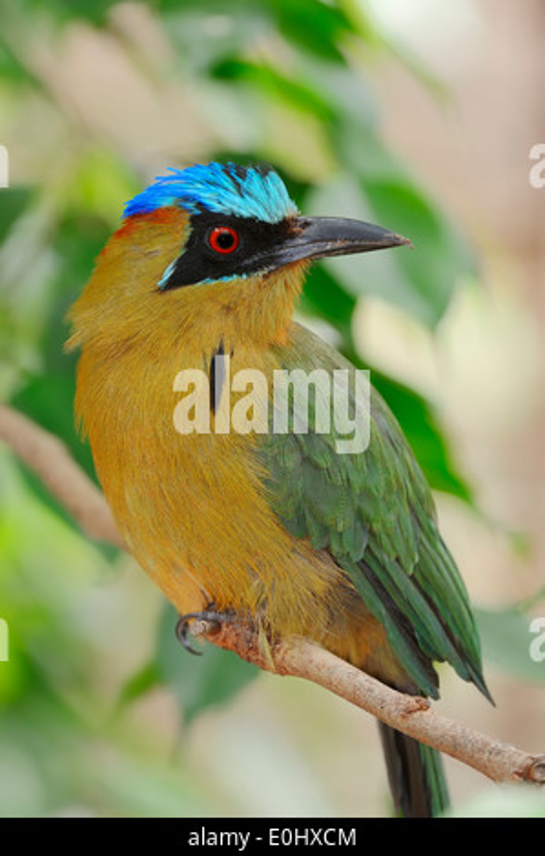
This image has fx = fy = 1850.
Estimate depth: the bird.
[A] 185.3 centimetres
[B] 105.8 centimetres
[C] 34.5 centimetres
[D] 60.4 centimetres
D
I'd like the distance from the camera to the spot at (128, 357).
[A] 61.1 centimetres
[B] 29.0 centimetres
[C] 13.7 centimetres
A
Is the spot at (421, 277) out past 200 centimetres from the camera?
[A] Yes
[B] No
B
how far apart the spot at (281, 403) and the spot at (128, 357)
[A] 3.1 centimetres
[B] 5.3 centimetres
B
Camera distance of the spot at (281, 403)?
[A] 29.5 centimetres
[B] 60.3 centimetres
B
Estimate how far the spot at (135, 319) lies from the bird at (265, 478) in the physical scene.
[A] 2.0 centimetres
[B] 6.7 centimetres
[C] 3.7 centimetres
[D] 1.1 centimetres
B
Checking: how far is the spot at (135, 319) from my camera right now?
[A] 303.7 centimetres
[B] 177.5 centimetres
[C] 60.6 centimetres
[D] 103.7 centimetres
C
